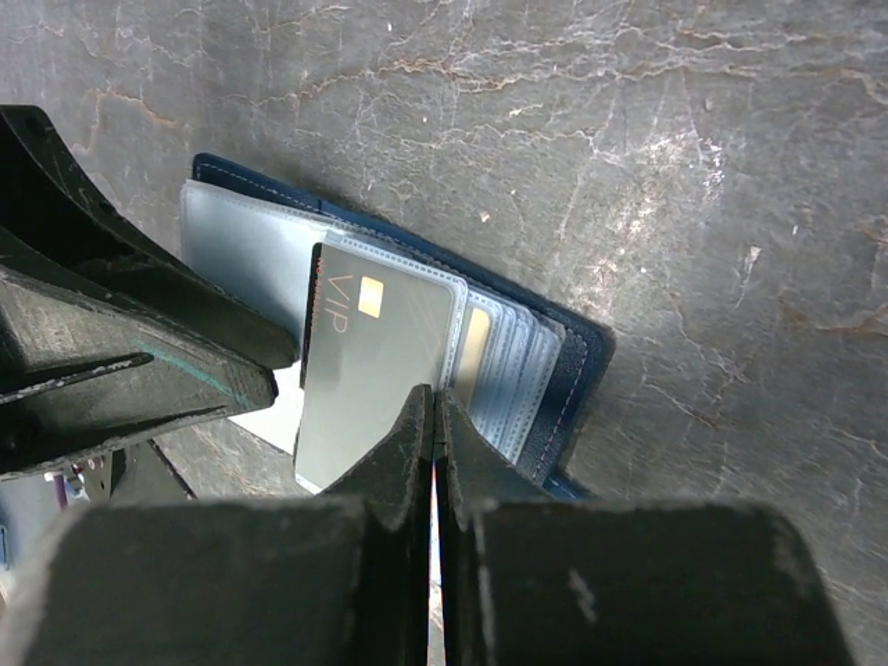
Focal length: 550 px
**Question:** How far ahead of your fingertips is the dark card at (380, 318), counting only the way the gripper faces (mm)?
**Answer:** 25 millimeters

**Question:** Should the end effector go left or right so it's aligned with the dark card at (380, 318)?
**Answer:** left

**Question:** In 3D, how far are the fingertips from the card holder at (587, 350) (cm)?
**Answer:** 4.3 centimeters

